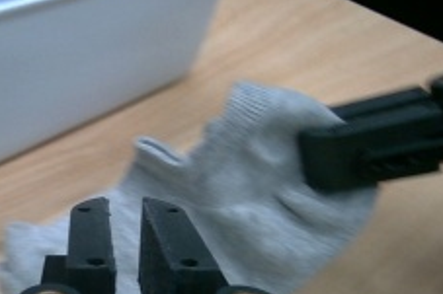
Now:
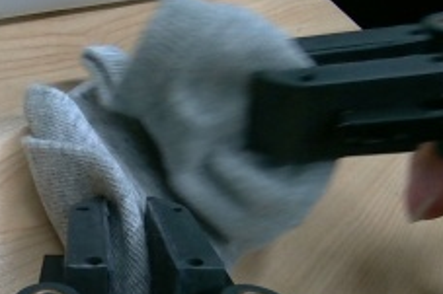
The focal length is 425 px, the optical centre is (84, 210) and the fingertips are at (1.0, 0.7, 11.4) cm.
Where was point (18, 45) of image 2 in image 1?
[32, 171]
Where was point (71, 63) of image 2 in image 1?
[81, 173]
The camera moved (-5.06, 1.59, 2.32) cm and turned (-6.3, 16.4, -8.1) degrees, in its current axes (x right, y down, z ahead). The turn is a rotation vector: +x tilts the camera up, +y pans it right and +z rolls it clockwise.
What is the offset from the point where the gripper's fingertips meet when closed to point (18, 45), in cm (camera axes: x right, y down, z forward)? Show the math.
Same point in image 1: (32, 171)
Lens distortion: small
Without the rotation = (32, 171) rotated by (6.3, -16.4, 8.1) degrees = (-91, 101)
Parallax in x = -91 − 18 = -109 px
Pixels from centre = -91 − 84 = -175 px
Depth = (focal length × move right − pixels from centre × move ahead) / parallax = (425 × (-5.06) − (-175) × 2.32) / (-109) = (-2150.5 − (-406)) / (-109) = -1744.5 / (-109) = 16.0 cm
Right of the camera = (x − centre x) × depth / focal length = (18 − 84) × 16.0 / 425 = -2.5 cm
Down from the camera = (y − centre y) × depth / focal length = (45 − 210) × 16.0 / 425 = -6.2 cm
Offset = (right, down, depth) − fingertips = (-2.5, -6.2, 16.0) − (1.0, 0.7, 11.4) = (-3.5, -6.9, 4.6) cm
Between the fingers? no
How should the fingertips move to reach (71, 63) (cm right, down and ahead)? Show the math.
Same point in image 1: (81, 173)
Lens distortion: small
Without the rotation = (81, 173) rotated by (6.3, -16.4, 8.1) degrees = (-36, 113)
Parallax in x = -36 − 71 = -107 px
Pixels from centre = -36 − 84 = -120 px
Depth = (focal length × move right − pixels from centre × move ahead) / parallax = (425 × (-5.06) − (-120) × 2.32) / (-107) = (-2150.5 − (-278.4)) / (-107) = -1872.1 / (-107) = 17.5 cm
Right of the camera = (x − centre x) × depth / focal length = (71 − 84) × 17.5 / 425 = -0.5 cm
Down from the camera = (y − centre y) × depth / focal length = (63 − 210) × 17.5 / 425 = -6.1 cm
Offset = (right, down, depth) − fingertips = (-0.5, -6.1, 17.5) − (1.0, 0.7, 11.4) = (-1.5, -6.8, 6.1) cm
Between the fingers? no
